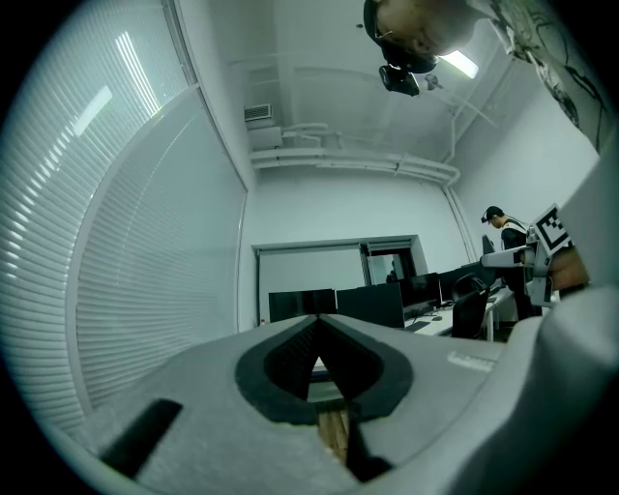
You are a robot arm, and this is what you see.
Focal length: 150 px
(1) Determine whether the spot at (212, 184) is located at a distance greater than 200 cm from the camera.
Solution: no
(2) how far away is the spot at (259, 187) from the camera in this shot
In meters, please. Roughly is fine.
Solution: 1.91 m
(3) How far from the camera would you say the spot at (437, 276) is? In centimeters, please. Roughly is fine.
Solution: 129 cm
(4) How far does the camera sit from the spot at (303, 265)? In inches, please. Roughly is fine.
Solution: 67 in
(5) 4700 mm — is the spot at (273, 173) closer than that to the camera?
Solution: yes
